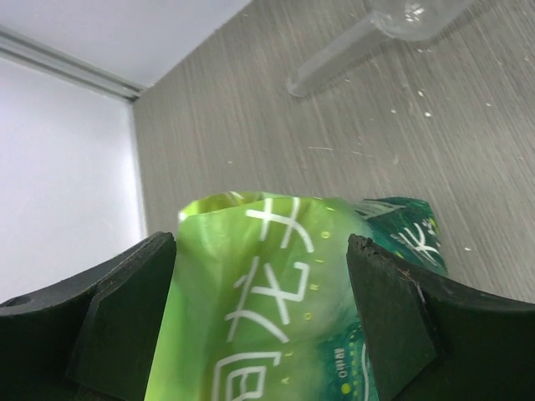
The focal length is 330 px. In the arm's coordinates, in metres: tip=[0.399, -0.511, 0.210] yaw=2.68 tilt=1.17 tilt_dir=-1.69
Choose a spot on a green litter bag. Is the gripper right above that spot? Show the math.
Green litter bag: at (261, 325)
Going straight down, the gripper lands at: (275, 243)
Gap right in the image ~ -0.009 m
Gap up in the image ~ -0.039 m
Image right, in the arm's axes = (cos(yaw), sin(yaw)) = (cos(2.68), sin(2.68)) = (-0.895, 0.445)
Image up, in the arm's axes = (-sin(yaw), cos(yaw)) = (-0.445, -0.895)
Move = gap right * image right + gap up * image up = -0.009 * (-0.895, 0.445) + (-0.039) * (-0.445, -0.895) = (0.025, 0.031) m
New position = tip + move = (0.399, -0.511) + (0.025, 0.031) = (0.424, -0.480) m
Distance to move = sqrt(0.025**2 + 0.031**2) = 0.040 m
Lined up (within 0.02 m)? 0.040 >= 0.02, so no
